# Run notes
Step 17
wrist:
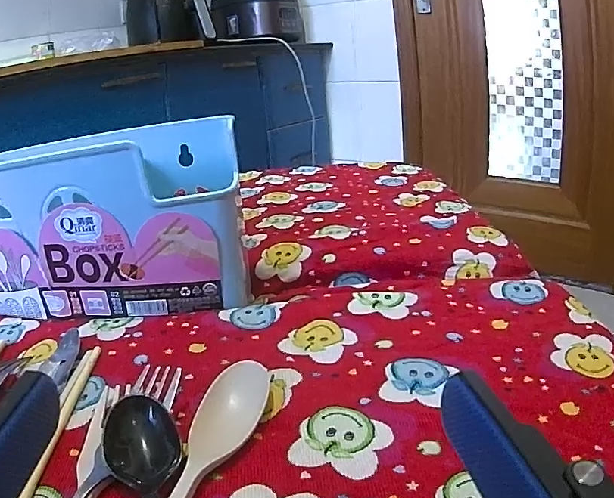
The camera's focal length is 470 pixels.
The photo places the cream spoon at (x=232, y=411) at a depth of 18 cm.
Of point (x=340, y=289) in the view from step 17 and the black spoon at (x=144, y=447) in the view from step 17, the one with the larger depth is point (x=340, y=289) in the view from step 17.
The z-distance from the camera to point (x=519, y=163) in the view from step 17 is 140 cm.
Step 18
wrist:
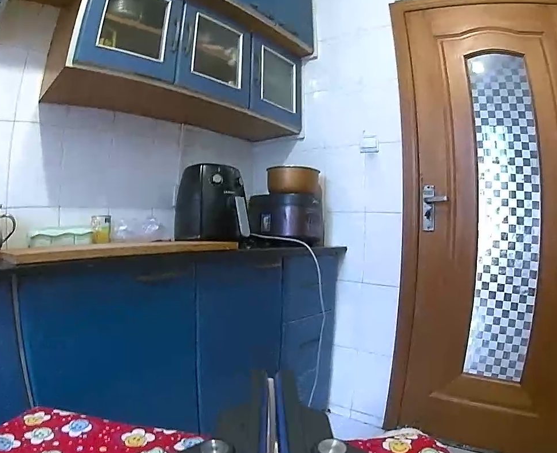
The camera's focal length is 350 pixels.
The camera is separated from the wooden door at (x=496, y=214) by 113 cm.
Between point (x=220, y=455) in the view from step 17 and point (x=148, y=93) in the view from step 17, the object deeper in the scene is point (x=148, y=93) in the view from step 17.
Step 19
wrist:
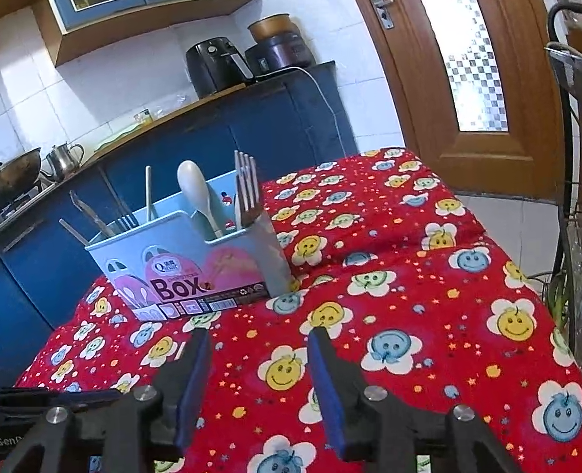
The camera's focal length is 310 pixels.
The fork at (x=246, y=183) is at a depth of 22 cm.
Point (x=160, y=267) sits 27 cm from the camera.
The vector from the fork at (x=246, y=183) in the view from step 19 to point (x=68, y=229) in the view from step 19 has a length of 20 cm.
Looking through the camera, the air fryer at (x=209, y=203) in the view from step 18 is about 118 cm away.
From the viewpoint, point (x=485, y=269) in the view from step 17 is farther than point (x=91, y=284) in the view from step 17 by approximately 6 cm.
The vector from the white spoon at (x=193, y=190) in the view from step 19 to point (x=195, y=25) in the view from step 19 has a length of 164 cm.
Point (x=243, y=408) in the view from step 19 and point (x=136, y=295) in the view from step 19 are 18 cm apart.
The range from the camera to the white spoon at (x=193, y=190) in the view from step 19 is 29 cm.
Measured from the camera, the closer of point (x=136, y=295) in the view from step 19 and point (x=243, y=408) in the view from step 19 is point (x=243, y=408) in the view from step 19.
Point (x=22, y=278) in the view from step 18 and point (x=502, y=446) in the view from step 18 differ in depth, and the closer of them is point (x=22, y=278) in the view from step 18.
